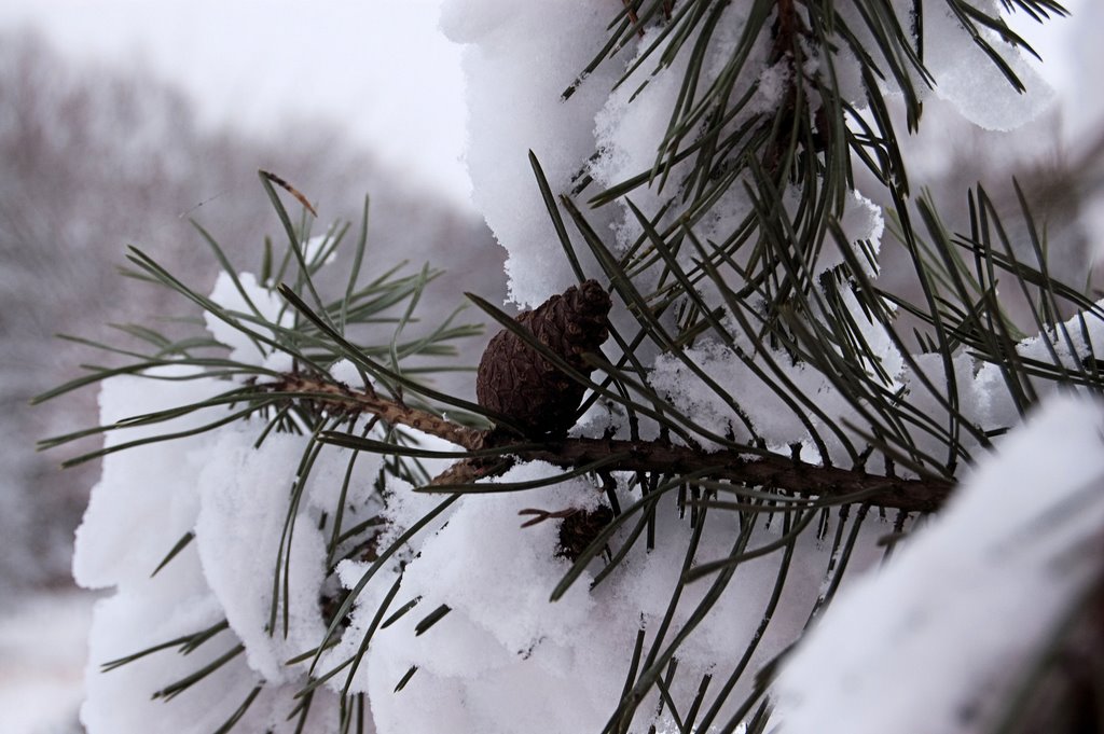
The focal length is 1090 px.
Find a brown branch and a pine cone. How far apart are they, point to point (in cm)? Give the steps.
Brown branch: pixel (636, 457), depth ≈ 27.3 cm
Pine cone: pixel (537, 375), depth ≈ 28.0 cm
Gap in the image plane ≈ 3.2 cm
Depth gap = 28.0 - 27.3 = 0.7 cm
Distance = √(gap in the image plane² + depth gap²) = √(3.2² + 0.7²) = 3.3 cm
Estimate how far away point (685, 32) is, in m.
0.263
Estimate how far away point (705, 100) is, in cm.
25.7
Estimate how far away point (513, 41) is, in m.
0.303
